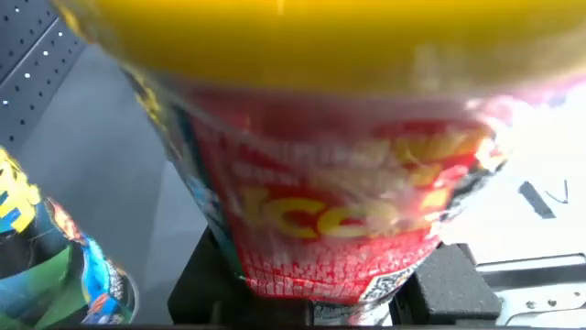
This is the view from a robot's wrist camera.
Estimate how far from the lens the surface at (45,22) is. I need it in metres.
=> 0.402
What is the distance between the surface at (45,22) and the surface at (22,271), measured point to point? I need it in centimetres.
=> 42.3
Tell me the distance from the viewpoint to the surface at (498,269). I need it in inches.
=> 15.7
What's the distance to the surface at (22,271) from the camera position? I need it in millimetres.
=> 125
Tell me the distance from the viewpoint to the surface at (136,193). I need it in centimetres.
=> 28.0
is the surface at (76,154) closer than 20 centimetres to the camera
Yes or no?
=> no
